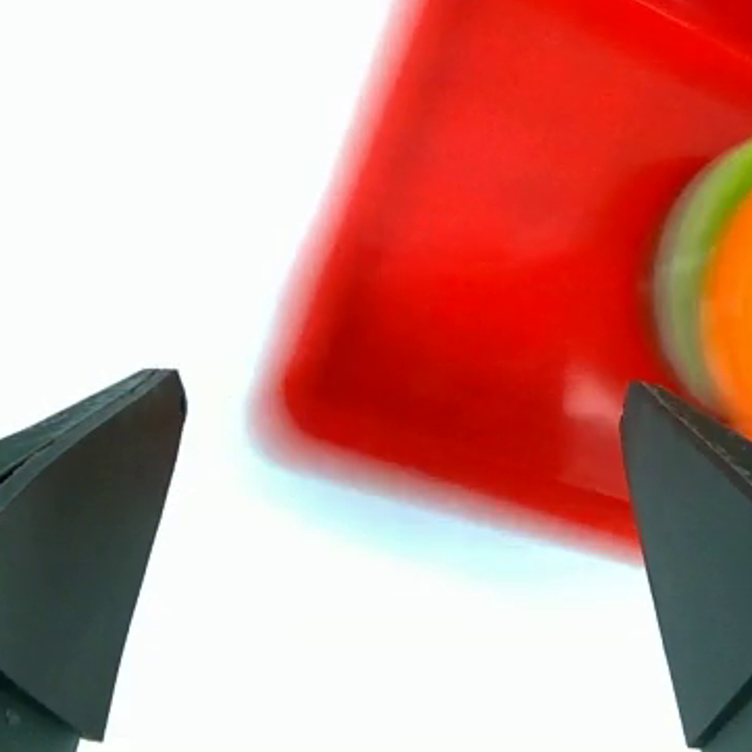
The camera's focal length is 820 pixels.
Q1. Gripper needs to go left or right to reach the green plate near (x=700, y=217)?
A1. right

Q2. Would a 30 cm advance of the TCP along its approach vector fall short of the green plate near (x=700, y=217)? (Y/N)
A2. N

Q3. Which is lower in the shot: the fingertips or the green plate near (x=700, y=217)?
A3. the fingertips

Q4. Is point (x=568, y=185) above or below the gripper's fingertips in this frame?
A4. above

